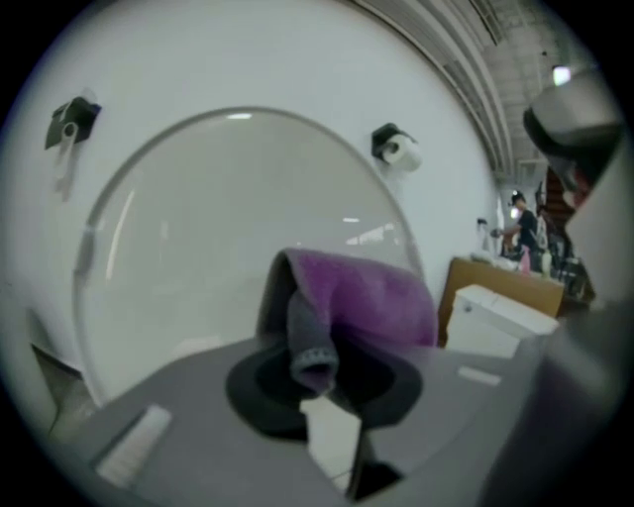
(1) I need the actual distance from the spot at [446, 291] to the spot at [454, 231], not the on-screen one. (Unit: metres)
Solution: Around 0.440 m, point to point.
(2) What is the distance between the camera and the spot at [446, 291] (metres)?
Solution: Estimated at 0.870 m.
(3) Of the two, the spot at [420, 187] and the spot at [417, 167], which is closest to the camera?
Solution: Pretty sure it's the spot at [417, 167].
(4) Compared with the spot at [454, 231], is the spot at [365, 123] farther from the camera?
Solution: nope
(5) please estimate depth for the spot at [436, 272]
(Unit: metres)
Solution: The depth is 0.782 m.
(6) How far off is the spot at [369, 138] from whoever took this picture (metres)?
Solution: The camera is 0.432 m from the spot at [369, 138].
